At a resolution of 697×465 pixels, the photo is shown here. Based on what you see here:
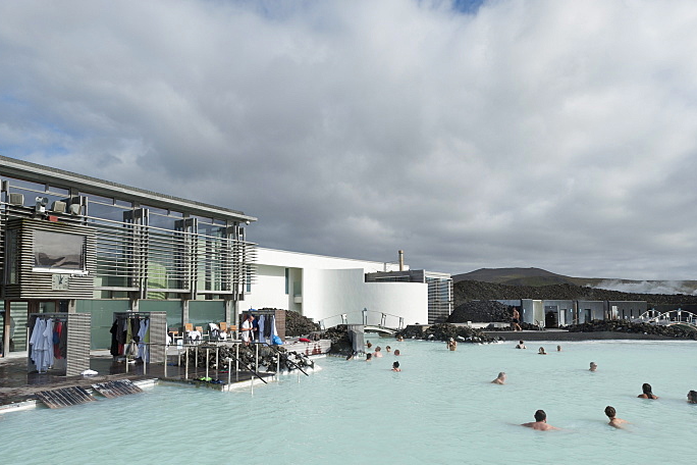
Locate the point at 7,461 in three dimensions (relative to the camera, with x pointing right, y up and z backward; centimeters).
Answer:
(-507, -340, -691)

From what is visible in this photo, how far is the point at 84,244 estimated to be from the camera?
1712 centimetres

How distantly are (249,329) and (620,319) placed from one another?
136 ft

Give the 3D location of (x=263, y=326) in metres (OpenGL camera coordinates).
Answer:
(-3.43, -3.83, -19.25)

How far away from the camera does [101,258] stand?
18623 mm

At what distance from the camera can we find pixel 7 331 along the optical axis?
15598 mm

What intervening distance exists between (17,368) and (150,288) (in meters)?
7.42

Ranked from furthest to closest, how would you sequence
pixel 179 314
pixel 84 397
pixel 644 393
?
1. pixel 179 314
2. pixel 644 393
3. pixel 84 397

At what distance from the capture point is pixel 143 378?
41.6 ft

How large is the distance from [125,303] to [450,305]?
30.2m

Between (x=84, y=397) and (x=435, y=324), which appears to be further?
(x=435, y=324)

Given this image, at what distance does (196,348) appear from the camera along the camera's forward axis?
15.2 meters

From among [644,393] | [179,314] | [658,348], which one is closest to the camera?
[644,393]

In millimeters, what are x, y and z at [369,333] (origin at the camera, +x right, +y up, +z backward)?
(1542, -7529, -35124)

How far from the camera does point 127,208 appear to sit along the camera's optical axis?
2048cm

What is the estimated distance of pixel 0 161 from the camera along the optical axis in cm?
1559

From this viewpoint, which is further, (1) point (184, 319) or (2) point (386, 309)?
(2) point (386, 309)

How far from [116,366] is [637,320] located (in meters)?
45.4

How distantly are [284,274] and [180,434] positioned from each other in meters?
26.9

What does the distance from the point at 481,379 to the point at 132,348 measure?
1177 centimetres

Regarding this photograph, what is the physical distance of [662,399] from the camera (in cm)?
1331

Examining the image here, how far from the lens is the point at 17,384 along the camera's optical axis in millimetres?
11091

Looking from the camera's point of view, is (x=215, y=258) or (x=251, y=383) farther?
(x=215, y=258)
